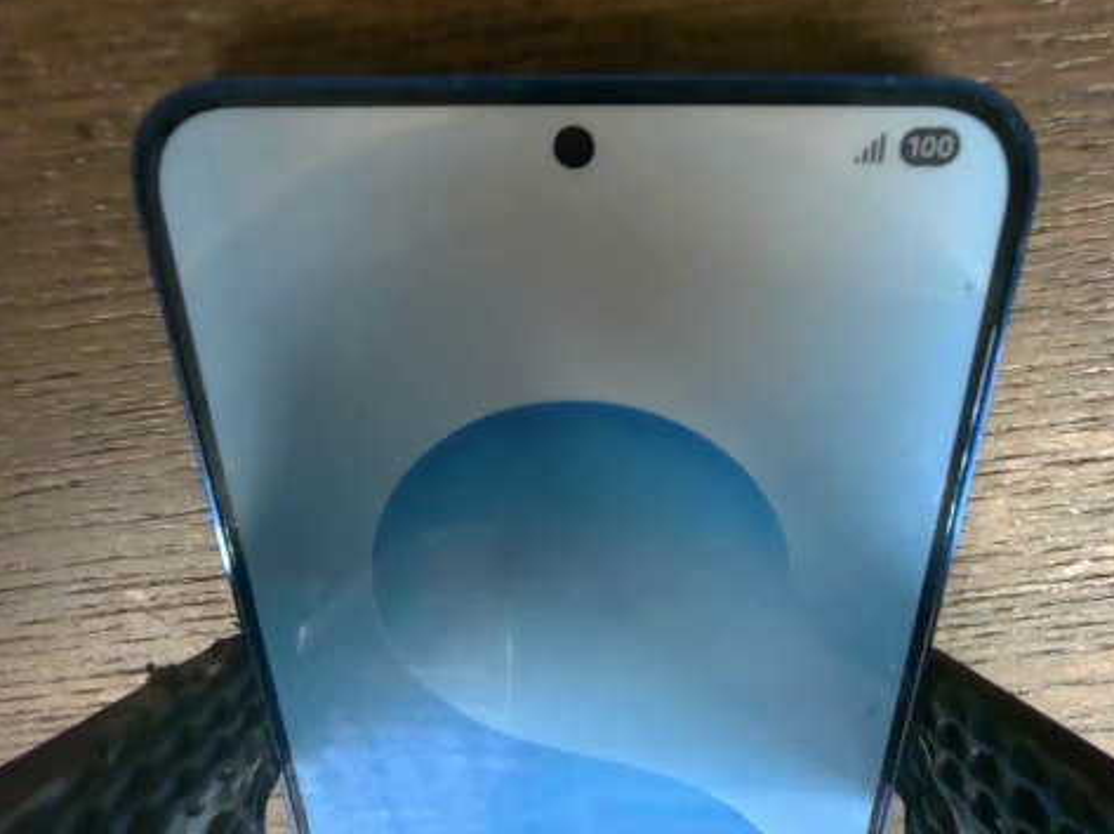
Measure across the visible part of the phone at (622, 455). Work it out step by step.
Actual size ~ 7.4 cm
Endpoints: (201, 455), (973, 455)
Size in the image = 973 - 201 = 772 px
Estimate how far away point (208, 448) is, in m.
0.073
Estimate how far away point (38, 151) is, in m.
0.079
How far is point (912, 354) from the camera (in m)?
0.067
